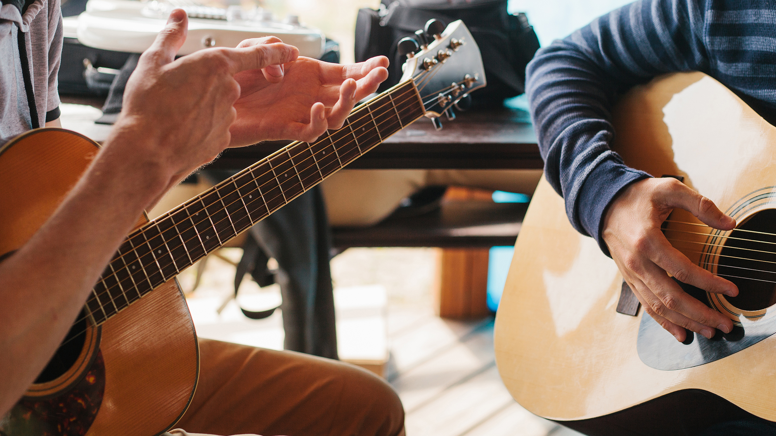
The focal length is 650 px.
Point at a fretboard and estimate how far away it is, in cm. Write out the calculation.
Location: (244, 202)
Endpoints: (86, 302), (416, 92)
Size in pixels = √((416 − 86)² + (302 − 92)²) = 391 px
True size ≈ 45.0 cm
Depth = focal length × true size ÷ size in pixels = 650 × 45.0 ÷ 391 = 74.8 cm
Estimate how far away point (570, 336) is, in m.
0.91
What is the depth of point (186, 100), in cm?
64.7
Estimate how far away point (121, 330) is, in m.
0.70
